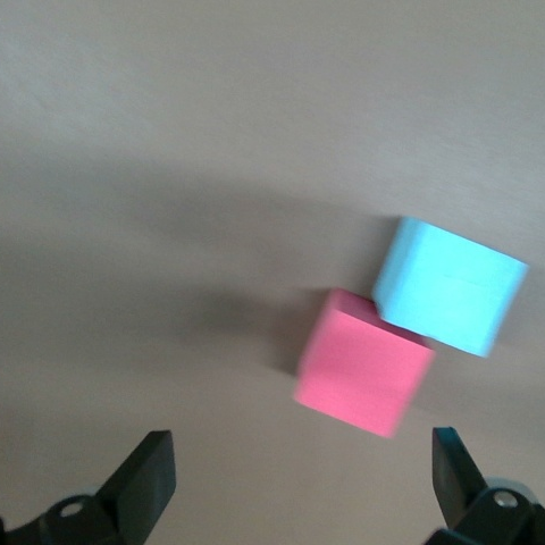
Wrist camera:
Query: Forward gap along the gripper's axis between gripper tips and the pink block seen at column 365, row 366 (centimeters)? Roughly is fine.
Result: 8 cm or so.
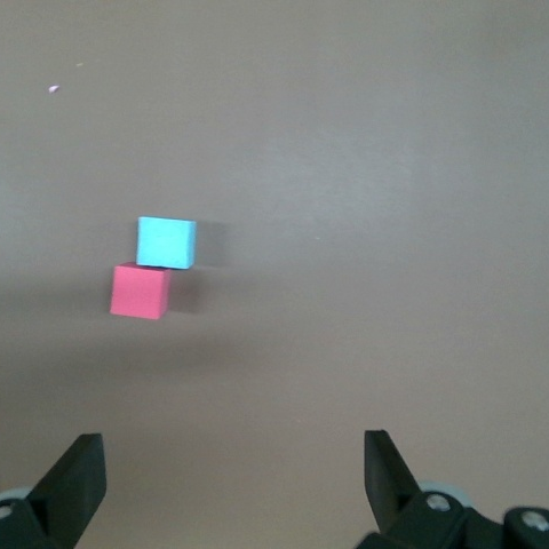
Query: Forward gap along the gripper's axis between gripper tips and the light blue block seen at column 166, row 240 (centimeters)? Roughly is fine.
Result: 38 cm or so.
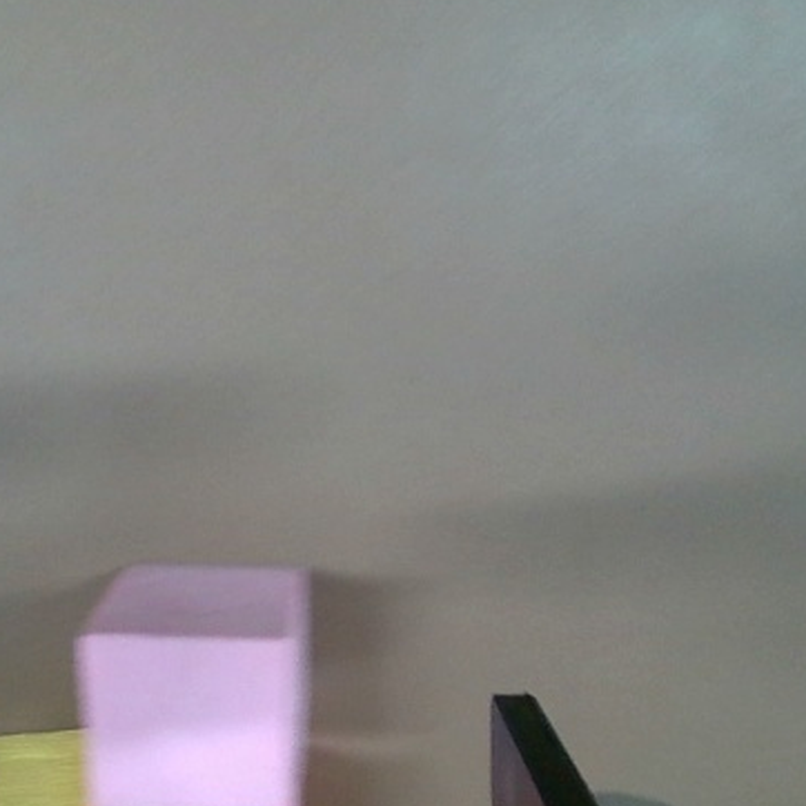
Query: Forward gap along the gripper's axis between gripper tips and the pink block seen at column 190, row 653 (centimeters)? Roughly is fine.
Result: 8 cm or so.
